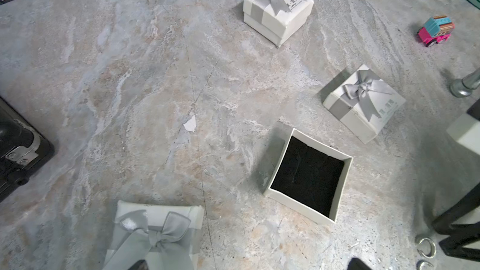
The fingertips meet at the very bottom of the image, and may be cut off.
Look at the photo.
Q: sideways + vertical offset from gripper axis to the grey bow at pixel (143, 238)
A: It's 0.087 metres left and 0.050 metres down in the gripper's frame.
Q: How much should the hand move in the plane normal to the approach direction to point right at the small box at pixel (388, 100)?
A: Move 0.180 metres right and 0.022 metres up.
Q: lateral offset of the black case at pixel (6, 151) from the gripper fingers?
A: Should be 0.212 metres left.
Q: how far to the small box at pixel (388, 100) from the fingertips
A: 0.268 metres from the fingertips.
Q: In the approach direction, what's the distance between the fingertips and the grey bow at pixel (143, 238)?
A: Approx. 0.058 metres.
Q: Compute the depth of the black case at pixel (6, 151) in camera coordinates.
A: Depth: 0.178 metres.
